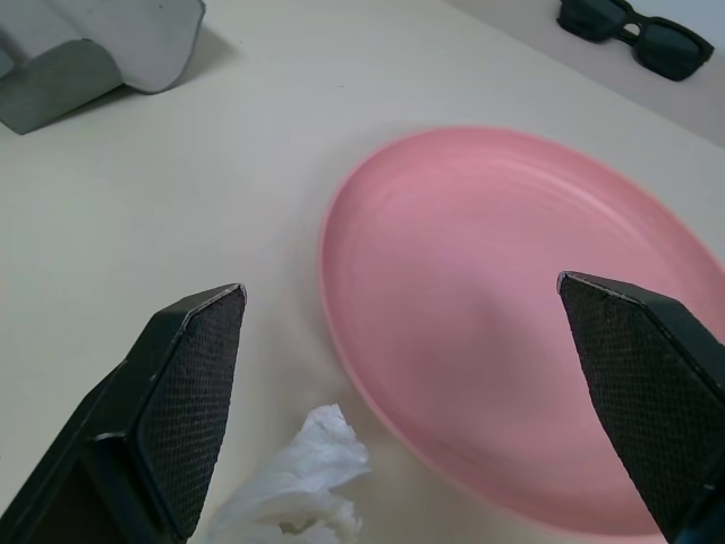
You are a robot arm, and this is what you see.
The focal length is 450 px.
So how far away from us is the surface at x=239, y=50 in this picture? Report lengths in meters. 0.299 m
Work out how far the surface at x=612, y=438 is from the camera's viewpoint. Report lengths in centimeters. 8.2 cm
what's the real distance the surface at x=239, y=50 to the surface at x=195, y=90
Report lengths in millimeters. 57 mm
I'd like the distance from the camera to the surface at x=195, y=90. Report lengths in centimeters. 26.4 cm
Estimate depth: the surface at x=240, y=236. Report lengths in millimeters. 202 mm
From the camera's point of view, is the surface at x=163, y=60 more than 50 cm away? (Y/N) N
